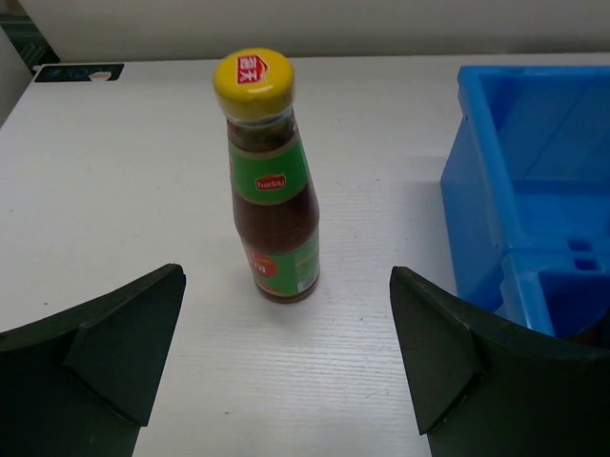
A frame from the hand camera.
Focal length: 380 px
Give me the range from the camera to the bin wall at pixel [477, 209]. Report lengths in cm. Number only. 24.8
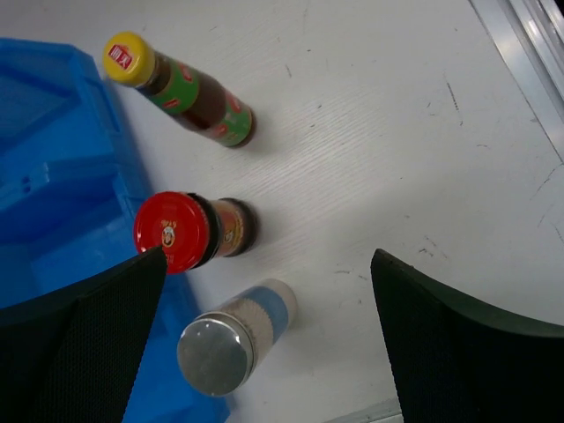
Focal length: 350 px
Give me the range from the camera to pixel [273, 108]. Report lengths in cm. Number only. 38.8
